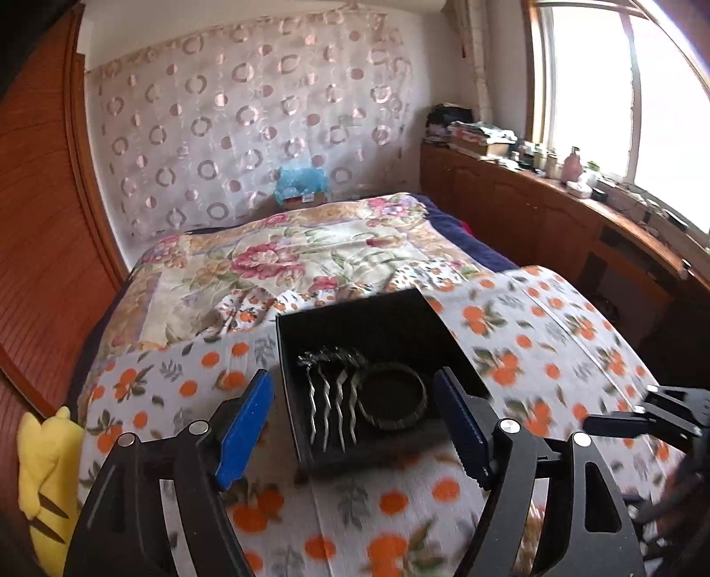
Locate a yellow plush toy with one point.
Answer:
[40, 480]

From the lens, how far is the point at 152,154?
128.0 cm

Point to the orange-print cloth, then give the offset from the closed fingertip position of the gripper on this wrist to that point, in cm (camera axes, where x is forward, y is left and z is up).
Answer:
(533, 337), offset (13.3, -20.6, -0.6)

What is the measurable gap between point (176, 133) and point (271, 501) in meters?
2.033

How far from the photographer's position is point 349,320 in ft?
0.791

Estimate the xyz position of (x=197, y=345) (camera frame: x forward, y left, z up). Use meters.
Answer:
(0.269, 0.176, -0.049)

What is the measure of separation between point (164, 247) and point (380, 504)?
1319 millimetres

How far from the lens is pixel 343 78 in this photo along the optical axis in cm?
142.0

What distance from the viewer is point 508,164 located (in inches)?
50.31

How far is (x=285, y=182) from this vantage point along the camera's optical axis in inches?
69.91

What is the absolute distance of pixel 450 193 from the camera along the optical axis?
70.49 inches

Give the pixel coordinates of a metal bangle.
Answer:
(393, 400)

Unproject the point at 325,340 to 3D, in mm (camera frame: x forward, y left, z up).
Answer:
(245, 26, -34)

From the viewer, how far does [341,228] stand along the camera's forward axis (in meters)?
1.156

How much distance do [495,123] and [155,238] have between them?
8.904ft

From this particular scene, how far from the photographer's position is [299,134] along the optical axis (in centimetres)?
163.0

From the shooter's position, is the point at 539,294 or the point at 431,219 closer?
the point at 539,294

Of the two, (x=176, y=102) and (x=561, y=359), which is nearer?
(x=561, y=359)

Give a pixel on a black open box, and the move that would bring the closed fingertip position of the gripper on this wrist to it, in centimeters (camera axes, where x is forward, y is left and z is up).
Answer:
(453, 355), offset (6.7, -7.6, -0.6)

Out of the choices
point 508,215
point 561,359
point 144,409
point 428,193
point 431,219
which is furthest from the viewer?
point 428,193

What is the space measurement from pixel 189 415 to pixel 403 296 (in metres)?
0.230

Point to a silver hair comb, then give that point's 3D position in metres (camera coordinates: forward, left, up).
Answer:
[333,357], at (0.241, 0.019, -0.049)

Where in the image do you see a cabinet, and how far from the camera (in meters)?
[555,222], 1.044 meters
